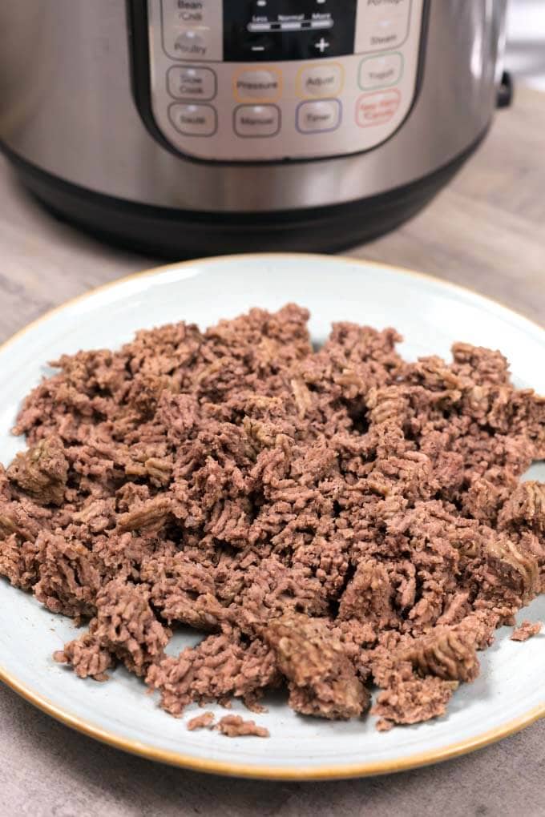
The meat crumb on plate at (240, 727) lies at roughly 23 inches from the camera.
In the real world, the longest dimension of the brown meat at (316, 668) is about 2 inches.
